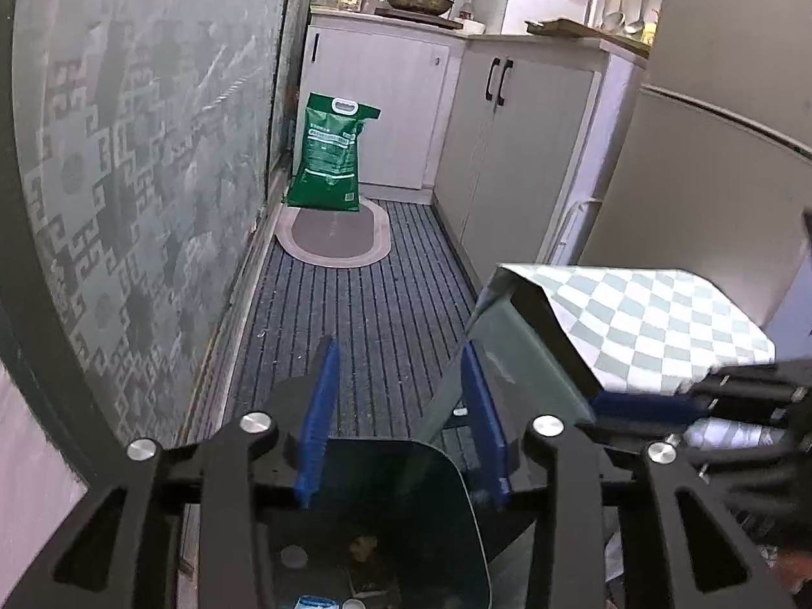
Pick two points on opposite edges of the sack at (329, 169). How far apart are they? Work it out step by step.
Physical size ≈ 42.0 cm
Opposite edges: (321, 209), (344, 99)
Size in the image = √((344 − 321)² + (209 − 99)²) = 112 px
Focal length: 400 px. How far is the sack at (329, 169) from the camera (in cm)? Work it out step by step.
Distance = focal length × physical size / size in the image = 400 × 42.0 / 112 = 150.0 cm
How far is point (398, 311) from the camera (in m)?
1.01
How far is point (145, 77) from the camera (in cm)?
27.0
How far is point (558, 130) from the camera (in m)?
0.73
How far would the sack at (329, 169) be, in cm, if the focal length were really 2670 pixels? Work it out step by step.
Distance = focal length × physical size / size in the image = 2670 × 42.0 / 112 = 1001.2 cm
